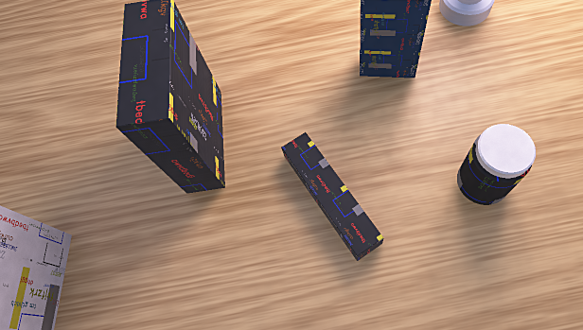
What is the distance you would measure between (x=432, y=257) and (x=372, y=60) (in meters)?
0.300

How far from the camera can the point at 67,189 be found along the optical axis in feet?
2.312

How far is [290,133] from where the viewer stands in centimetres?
69.1

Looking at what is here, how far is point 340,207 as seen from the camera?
23.56 inches

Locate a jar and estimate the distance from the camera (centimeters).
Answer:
(496, 164), 50.9 centimeters

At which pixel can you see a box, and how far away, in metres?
(393, 25), 0.590 metres

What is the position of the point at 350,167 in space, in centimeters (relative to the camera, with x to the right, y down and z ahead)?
(8.8, 0.4, 65.6)

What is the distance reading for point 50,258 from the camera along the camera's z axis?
0.626 meters

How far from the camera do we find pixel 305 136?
2.117 feet

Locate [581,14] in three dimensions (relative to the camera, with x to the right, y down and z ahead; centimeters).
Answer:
(47.9, -24.8, 70.4)

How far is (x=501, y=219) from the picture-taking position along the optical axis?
1.963 ft

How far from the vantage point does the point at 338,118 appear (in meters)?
0.690

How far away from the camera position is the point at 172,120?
480mm

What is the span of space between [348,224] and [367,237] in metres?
0.030
